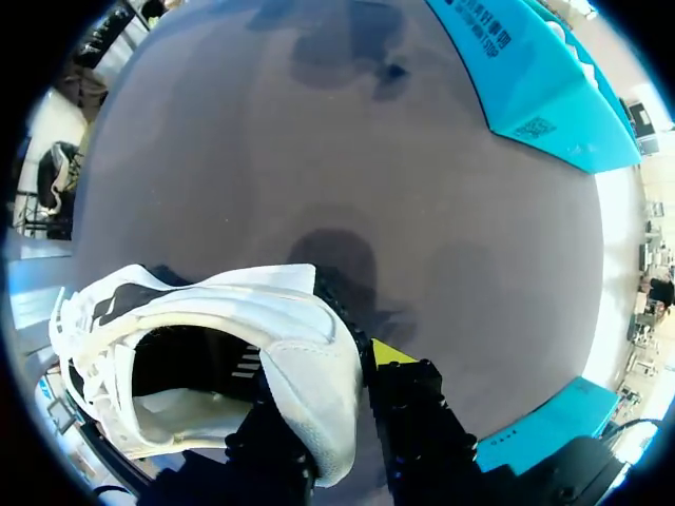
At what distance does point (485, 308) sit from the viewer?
0.611 feet

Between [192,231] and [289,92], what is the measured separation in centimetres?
15.7

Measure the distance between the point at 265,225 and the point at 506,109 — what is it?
25.8 centimetres

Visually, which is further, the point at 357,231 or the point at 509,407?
the point at 509,407

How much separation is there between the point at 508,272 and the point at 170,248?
334 mm

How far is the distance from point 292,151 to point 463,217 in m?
0.159

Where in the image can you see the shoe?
(286, 327)

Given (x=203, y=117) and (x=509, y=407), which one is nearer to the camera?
(x=203, y=117)

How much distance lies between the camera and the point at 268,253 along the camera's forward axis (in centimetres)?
16.7

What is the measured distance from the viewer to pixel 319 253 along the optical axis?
0.170m

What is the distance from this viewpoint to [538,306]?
195mm

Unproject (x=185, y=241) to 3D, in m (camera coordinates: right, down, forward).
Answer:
(-0.151, -0.016, 0.159)

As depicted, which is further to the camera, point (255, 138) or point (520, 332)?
point (520, 332)

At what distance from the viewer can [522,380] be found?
200 mm

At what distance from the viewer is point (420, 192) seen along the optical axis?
0.175m

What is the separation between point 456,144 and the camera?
176 mm

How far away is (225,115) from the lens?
156 millimetres

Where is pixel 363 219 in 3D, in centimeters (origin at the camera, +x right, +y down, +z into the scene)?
(0.9, -3.1, 17.2)
